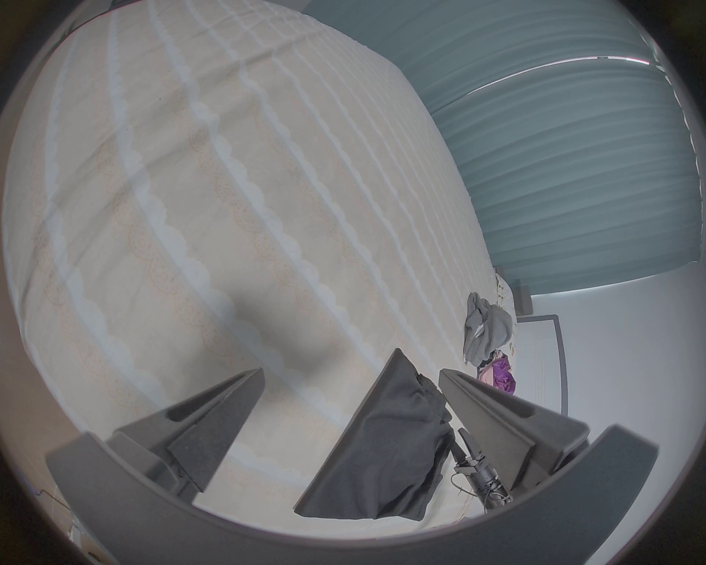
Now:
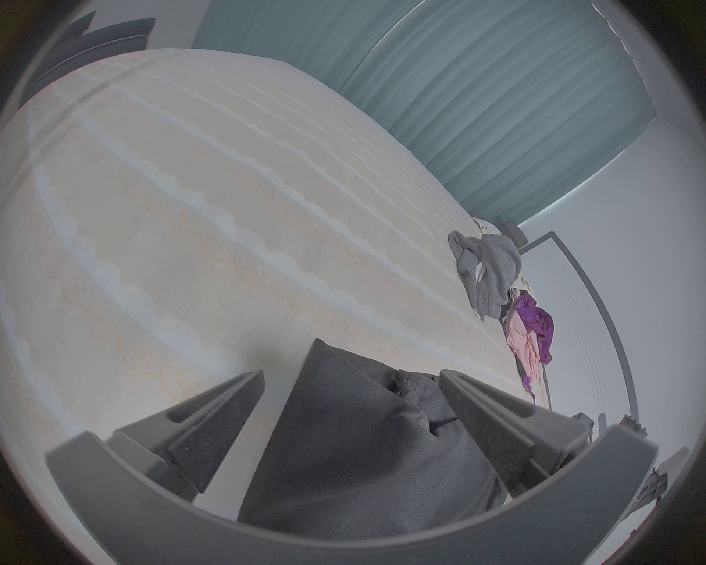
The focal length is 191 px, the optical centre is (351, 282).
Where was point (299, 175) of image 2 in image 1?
[408, 240]
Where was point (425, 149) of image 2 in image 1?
[482, 196]
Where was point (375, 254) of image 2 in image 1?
[427, 305]
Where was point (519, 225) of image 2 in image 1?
[531, 296]
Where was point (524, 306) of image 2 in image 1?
[500, 367]
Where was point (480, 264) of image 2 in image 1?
[482, 325]
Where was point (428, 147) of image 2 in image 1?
[486, 195]
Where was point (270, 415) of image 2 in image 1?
[376, 376]
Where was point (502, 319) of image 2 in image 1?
[479, 369]
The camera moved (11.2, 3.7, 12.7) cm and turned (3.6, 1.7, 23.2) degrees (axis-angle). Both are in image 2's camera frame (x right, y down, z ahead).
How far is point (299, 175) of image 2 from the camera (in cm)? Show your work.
In image 1: (408, 240)
Lens distortion: too large to triangulate
Depth ~ 19.0 cm
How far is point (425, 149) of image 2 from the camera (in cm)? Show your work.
In image 1: (482, 196)
Lens distortion: too large to triangulate
Depth ~ 109.8 cm
